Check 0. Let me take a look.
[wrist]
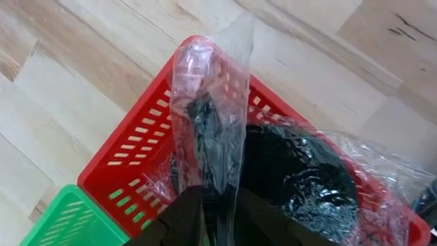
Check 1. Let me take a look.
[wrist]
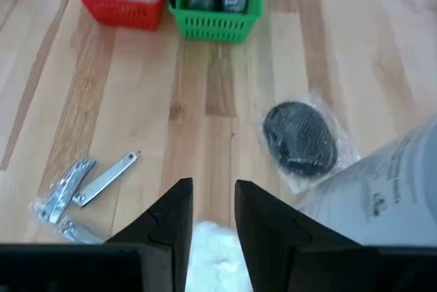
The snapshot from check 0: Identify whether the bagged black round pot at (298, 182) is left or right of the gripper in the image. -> right
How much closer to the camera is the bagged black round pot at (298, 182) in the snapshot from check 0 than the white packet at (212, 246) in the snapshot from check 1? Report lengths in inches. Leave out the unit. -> 5
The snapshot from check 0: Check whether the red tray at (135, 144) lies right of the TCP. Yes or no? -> No.
